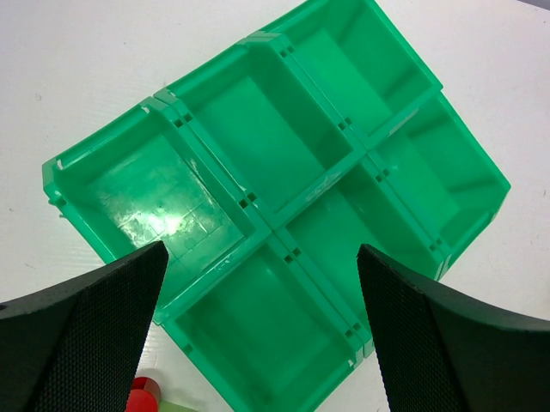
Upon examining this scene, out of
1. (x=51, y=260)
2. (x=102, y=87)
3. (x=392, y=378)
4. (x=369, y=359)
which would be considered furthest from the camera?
(x=369, y=359)

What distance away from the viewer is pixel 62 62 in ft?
1.14

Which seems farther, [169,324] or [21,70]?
[21,70]

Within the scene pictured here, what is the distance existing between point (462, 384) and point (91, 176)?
350 millimetres

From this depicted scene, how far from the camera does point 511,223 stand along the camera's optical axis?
0.46 metres

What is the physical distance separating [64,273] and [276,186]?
0.759 ft

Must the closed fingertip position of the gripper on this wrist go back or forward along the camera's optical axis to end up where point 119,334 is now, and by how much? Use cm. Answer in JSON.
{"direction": "back", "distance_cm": 4.2}

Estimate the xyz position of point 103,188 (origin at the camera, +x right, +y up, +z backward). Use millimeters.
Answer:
(-174, 20, -341)

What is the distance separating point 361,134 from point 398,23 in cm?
23.5

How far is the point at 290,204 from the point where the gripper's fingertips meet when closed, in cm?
15.2

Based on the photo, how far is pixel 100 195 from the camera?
340mm

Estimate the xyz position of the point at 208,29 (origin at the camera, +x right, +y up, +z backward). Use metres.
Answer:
(-0.076, 0.208, -0.389)

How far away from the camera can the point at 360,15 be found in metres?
0.36

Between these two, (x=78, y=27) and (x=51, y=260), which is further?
(x=78, y=27)

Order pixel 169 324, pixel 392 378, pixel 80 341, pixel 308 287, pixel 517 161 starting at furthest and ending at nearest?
pixel 517 161
pixel 308 287
pixel 169 324
pixel 392 378
pixel 80 341

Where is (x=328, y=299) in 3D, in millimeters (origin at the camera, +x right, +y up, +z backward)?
(49, -82, -303)

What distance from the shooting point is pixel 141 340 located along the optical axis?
12.5cm

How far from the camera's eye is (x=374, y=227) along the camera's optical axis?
0.39m

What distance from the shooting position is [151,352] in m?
0.34

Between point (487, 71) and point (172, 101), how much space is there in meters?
0.45

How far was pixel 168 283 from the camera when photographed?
34.0 cm

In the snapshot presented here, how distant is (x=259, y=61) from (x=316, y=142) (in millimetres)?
103

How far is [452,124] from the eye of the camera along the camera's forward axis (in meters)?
0.36

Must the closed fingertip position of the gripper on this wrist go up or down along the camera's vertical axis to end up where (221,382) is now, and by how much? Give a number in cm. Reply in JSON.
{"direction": "down", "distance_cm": 12.5}

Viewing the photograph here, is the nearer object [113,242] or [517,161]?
[113,242]

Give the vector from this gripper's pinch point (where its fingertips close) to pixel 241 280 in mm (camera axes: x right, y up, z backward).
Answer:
(-29, -60, -212)
